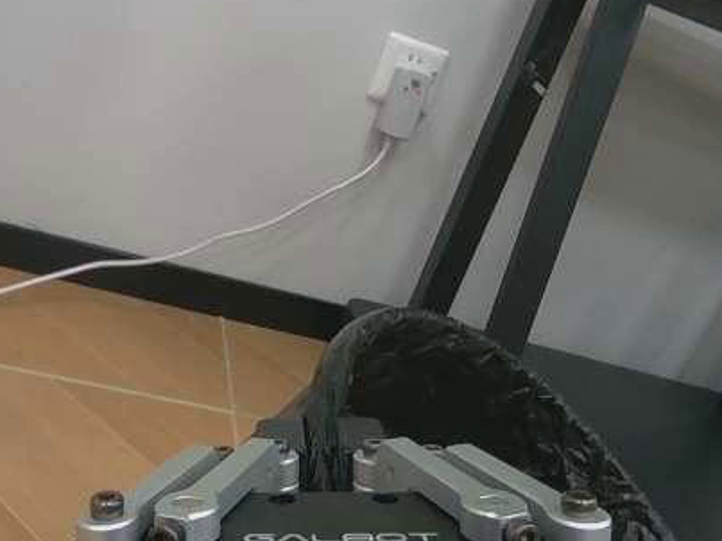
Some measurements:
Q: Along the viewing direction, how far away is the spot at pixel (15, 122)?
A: It's roughly 82.6 centimetres from the lens.
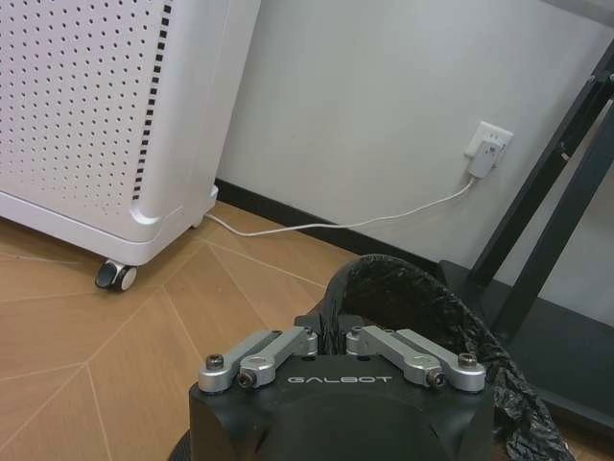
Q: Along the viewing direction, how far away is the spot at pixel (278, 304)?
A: It's roughly 73.3 centimetres from the lens.
